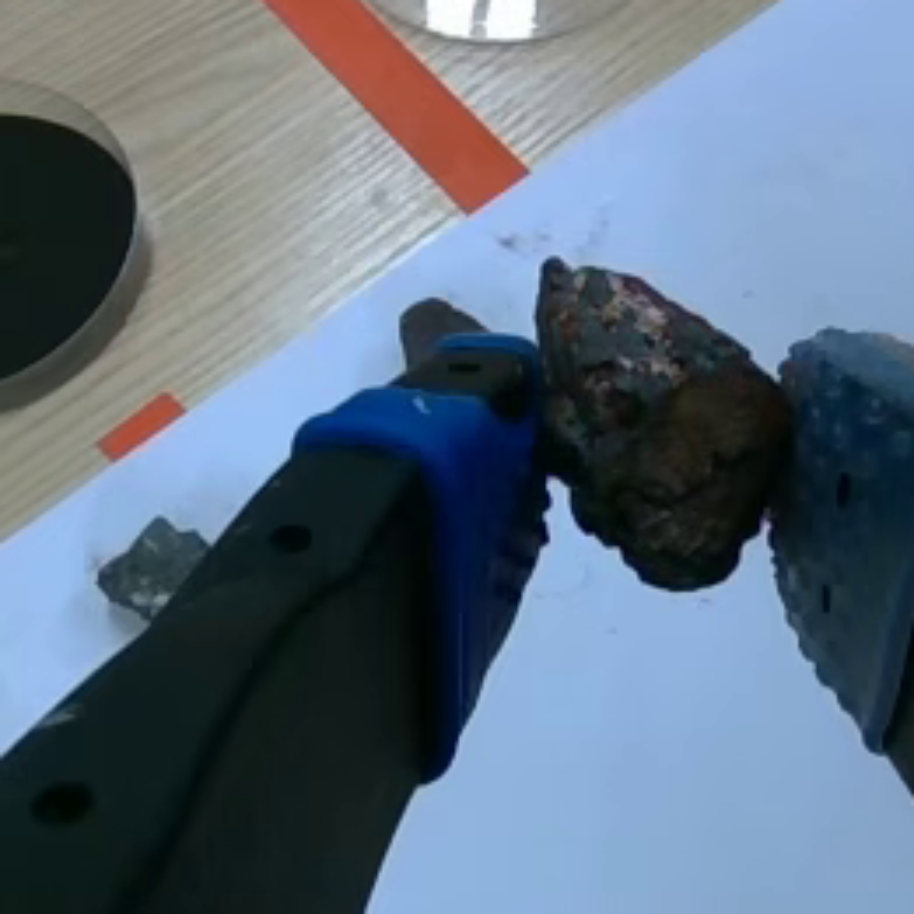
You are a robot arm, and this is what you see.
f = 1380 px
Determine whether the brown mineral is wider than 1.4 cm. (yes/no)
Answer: yes
